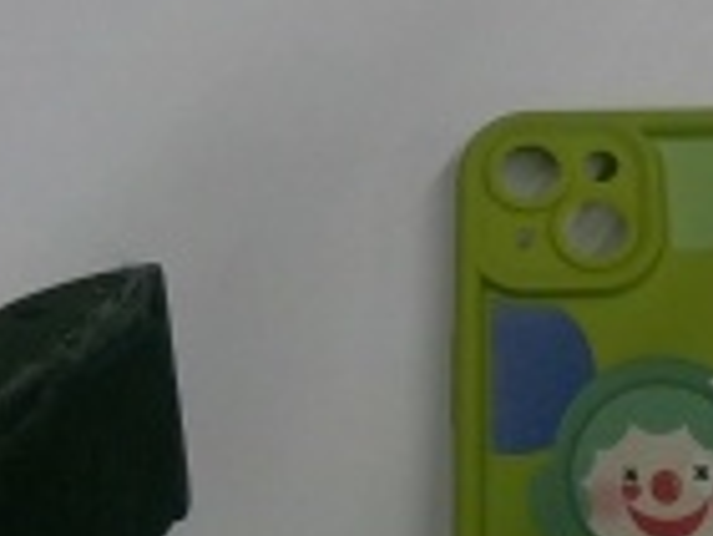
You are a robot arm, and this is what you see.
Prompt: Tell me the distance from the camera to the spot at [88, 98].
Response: 25.9 centimeters

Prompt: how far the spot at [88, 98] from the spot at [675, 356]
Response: 14.1 centimeters

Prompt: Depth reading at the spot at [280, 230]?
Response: 23.9 centimeters

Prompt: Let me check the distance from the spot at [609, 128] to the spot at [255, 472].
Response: 9.7 centimeters

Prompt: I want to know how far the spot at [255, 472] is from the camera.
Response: 22.0 centimeters

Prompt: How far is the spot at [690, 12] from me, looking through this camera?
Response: 24.1 centimeters

